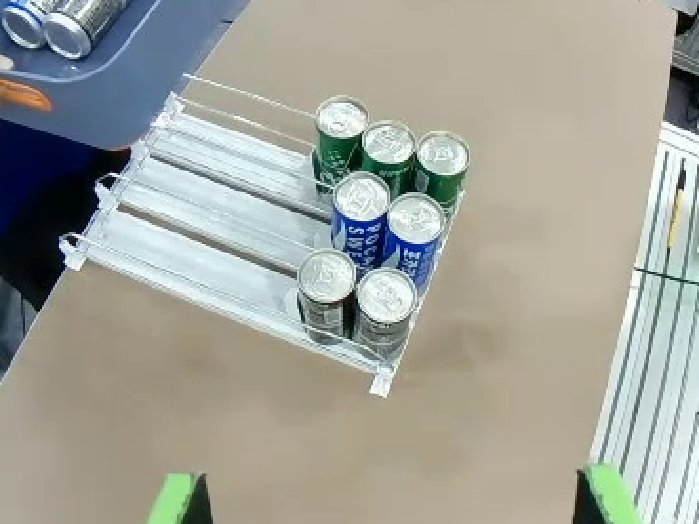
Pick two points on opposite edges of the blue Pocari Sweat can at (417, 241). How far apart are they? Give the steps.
Actual size ≈ 4.7 cm
Edges: (386, 232), (437, 247)
Apparent size = √((437 - 386)² + (247 - 232)²) = 53 px
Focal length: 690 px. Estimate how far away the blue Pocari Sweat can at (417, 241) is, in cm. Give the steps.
Distance = focal length · actual size / apparent size = 690 · 4.7 / 53 = 61.2 cm
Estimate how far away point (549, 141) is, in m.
0.837
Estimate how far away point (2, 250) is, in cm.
82.7
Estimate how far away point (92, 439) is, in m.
0.624
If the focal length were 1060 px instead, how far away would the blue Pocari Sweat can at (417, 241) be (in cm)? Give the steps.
Distance = focal length · actual size / apparent size = 1060 · 4.7 / 53 = 94.0 cm
